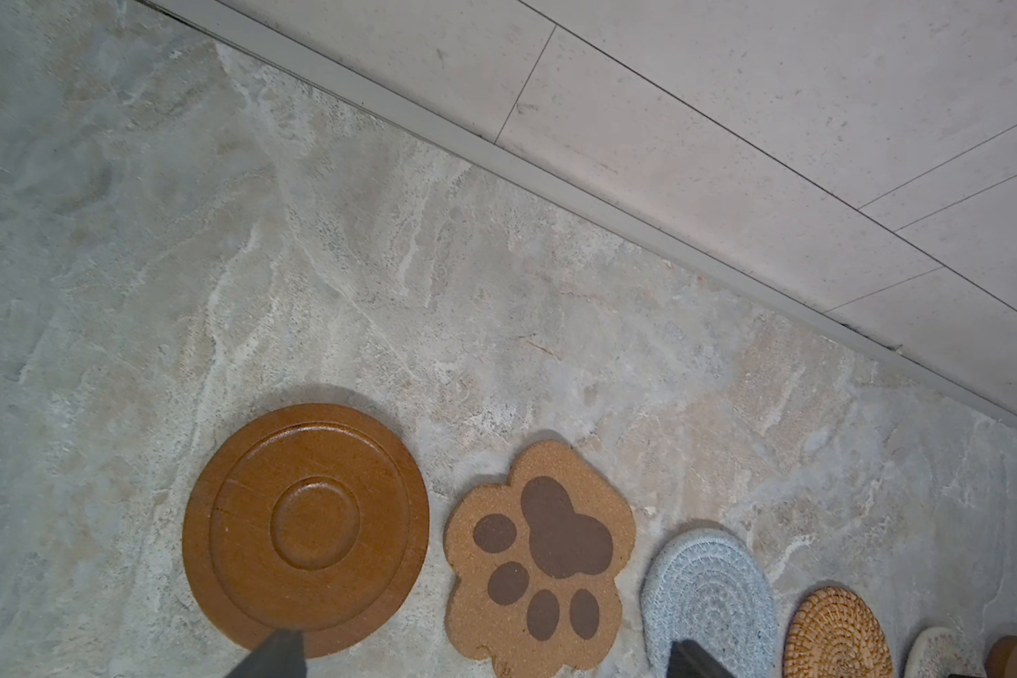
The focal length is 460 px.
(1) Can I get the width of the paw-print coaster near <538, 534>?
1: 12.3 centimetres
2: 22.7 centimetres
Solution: 1
